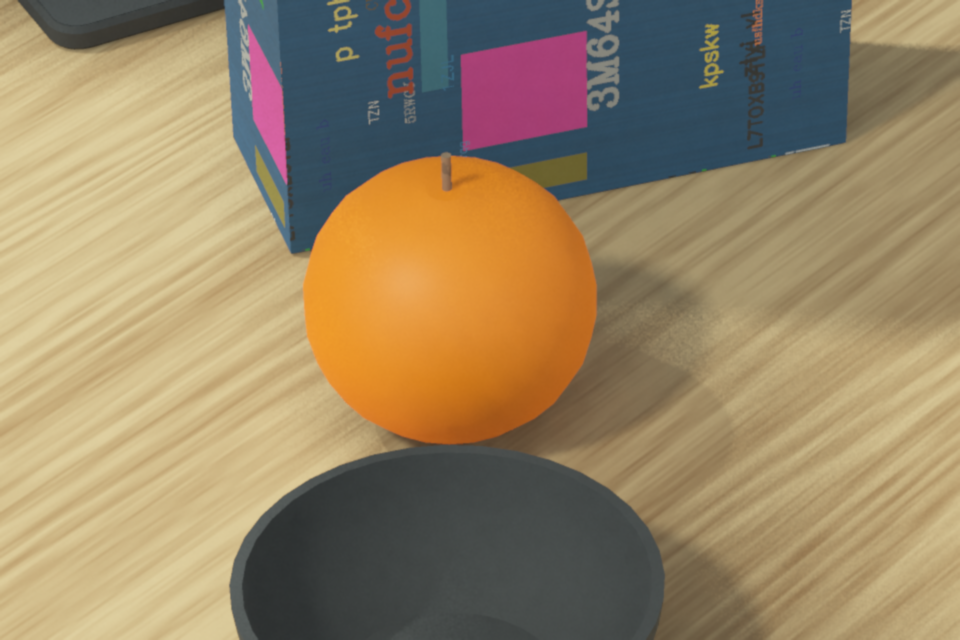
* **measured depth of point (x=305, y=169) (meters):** 1.13
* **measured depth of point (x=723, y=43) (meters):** 1.15
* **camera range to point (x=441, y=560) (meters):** 1.02
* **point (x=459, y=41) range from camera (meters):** 1.13
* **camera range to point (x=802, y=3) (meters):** 1.16
